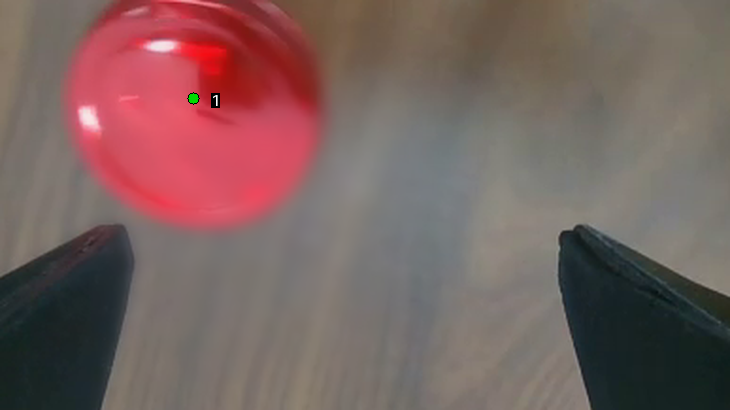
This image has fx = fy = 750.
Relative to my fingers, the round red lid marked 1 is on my left.
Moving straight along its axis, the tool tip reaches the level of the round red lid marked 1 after 1.7 in.
